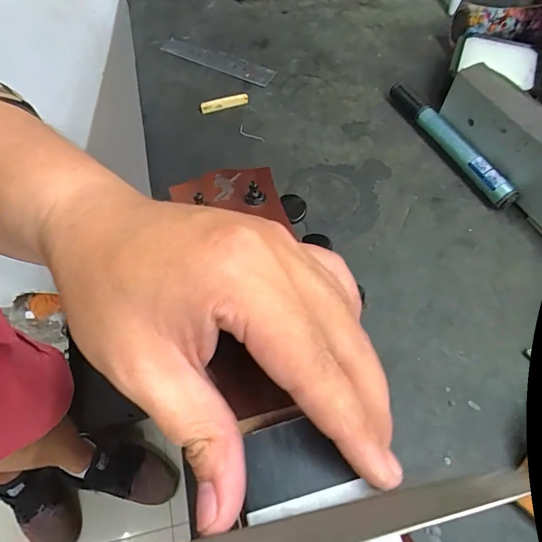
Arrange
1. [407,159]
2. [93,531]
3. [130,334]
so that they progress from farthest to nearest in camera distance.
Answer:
[93,531]
[407,159]
[130,334]

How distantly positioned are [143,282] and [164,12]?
0.427m

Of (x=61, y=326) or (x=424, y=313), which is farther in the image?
(x=61, y=326)

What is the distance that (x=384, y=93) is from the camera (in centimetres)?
36.4

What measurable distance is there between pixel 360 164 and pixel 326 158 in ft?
0.092

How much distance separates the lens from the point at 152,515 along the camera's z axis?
84.8 centimetres

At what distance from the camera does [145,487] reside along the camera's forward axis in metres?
0.834

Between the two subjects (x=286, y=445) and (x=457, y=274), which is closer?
(x=286, y=445)

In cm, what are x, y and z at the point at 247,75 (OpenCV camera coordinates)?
(-2.2, -18.7, 37.6)

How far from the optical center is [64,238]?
5.45 inches

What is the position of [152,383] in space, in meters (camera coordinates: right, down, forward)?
(-0.039, 0.037, 0.129)

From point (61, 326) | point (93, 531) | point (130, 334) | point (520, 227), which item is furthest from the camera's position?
point (61, 326)

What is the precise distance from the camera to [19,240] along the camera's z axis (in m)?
0.165

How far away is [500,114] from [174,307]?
0.281 meters

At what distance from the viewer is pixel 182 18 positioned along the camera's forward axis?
42.4 cm

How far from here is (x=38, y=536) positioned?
0.804 metres

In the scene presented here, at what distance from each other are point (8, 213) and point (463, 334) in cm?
26.1

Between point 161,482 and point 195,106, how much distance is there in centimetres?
78.9

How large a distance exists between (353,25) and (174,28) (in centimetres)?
18.8

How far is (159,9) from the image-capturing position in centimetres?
43.0

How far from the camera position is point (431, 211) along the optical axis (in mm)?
305

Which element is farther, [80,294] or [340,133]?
[340,133]

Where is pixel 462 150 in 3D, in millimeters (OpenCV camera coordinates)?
(152, -96, 313)
